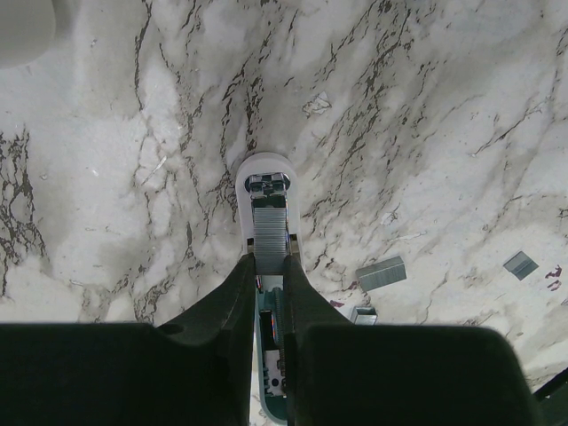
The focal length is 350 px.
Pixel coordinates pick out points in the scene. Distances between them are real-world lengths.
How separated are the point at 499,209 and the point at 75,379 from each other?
0.652 ft

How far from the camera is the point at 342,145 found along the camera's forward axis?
153 mm

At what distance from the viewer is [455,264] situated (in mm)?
198

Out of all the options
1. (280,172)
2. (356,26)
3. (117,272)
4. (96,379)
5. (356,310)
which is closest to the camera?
(96,379)

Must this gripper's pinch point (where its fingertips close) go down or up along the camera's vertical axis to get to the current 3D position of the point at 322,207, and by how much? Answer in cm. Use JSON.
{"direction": "up", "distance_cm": 2.4}

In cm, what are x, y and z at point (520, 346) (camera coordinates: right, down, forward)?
(16.7, 9.3, 24.6)

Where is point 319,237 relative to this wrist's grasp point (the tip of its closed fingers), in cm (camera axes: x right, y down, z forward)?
(2.3, -0.9, 2.9)

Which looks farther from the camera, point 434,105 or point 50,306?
point 50,306

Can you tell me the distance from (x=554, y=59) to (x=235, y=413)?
0.178 metres

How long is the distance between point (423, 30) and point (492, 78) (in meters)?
0.038

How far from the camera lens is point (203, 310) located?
8.6 centimetres

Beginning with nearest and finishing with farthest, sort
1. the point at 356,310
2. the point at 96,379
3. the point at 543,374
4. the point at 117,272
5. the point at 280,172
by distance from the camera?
the point at 96,379
the point at 280,172
the point at 117,272
the point at 356,310
the point at 543,374

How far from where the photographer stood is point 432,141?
157 millimetres

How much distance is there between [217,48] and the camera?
128 millimetres

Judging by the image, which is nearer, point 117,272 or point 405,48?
point 405,48

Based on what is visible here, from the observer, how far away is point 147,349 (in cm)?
4.0

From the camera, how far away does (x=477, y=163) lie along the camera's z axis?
0.165 m

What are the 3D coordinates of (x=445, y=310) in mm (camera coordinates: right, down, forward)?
(100, 58, 217)

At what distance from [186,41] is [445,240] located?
0.157 metres

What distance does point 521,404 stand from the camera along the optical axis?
0.030 m

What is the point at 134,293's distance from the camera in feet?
0.603

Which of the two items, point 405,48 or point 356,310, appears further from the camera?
point 356,310

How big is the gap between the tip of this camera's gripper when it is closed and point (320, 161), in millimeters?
49

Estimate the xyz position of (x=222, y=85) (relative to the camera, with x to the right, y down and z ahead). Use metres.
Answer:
(-0.025, -0.051, 0.135)

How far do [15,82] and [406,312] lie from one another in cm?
22.3

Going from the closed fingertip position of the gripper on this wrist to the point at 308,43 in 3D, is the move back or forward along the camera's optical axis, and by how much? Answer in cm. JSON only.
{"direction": "back", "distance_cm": 1.9}

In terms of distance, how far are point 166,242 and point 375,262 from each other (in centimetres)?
11.0
